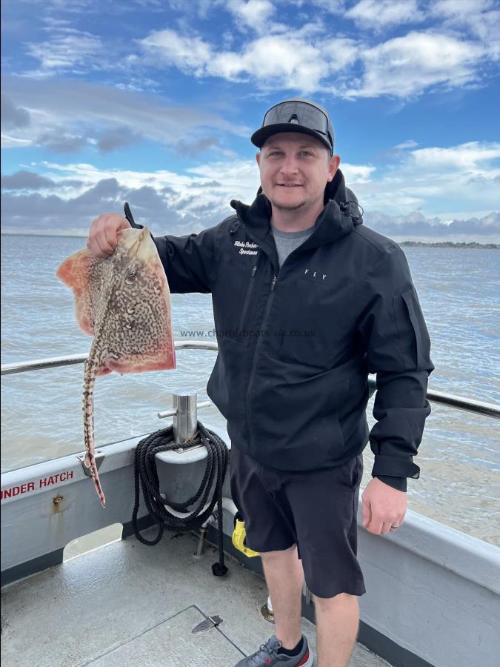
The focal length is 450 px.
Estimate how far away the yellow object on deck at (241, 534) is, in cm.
232.6
